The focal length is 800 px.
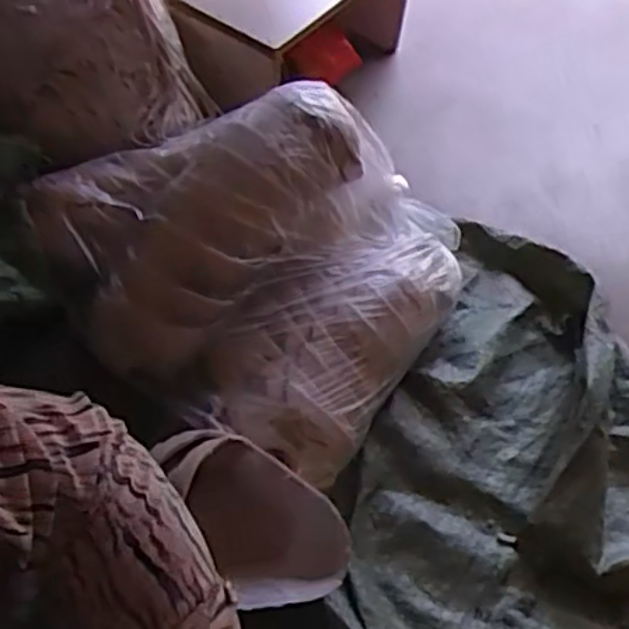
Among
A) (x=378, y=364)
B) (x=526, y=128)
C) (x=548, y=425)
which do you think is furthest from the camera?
(x=526, y=128)

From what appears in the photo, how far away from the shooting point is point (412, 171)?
1.347 meters

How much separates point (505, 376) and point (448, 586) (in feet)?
1.015

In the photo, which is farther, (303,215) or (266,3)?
(266,3)

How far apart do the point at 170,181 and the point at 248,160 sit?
108 millimetres

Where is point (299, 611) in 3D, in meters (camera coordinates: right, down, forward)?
(-0.017, 0.329, 0.887)

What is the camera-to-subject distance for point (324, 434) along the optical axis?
93.6 centimetres

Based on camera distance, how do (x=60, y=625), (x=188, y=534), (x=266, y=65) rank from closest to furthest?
(x=188, y=534) < (x=60, y=625) < (x=266, y=65)

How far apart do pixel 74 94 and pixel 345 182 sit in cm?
37.7

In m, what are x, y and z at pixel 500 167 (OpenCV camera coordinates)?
(0.317, -0.250, 1.356)

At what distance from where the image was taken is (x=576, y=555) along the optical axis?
936 mm

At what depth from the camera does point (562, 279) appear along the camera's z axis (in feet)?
3.866

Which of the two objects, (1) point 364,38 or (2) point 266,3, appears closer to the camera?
(2) point 266,3

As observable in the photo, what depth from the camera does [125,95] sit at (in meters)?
1.080

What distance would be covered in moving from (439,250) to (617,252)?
390 mm

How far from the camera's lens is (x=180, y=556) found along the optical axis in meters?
0.368

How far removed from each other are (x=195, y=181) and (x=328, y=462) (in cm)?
40.3

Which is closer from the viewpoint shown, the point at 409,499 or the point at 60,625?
the point at 60,625

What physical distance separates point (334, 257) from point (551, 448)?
388 mm

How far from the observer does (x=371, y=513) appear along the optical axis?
0.968 meters

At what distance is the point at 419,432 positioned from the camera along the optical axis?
103.7cm

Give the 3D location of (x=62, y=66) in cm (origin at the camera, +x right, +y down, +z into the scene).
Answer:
(-32.0, -31.4, 101.7)

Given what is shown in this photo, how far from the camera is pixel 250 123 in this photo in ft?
3.453
